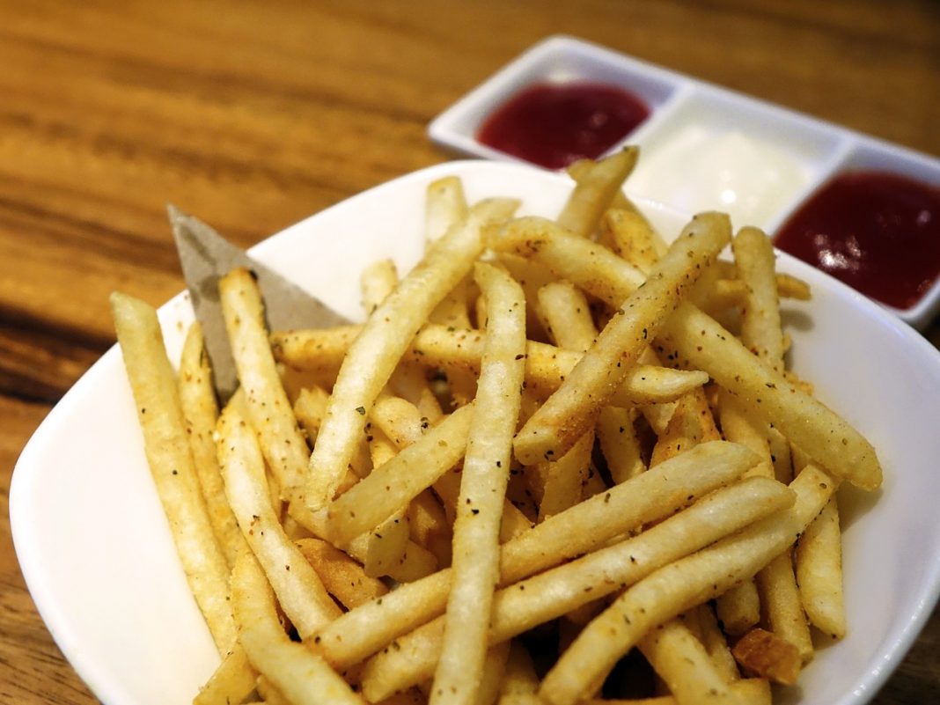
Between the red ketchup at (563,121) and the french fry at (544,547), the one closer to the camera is the french fry.
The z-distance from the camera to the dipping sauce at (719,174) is 36cm.
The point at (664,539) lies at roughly 23cm from the camera.
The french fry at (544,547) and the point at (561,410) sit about 2cm from each other.
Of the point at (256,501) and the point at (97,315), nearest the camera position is the point at (256,501).
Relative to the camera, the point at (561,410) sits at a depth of 23cm.
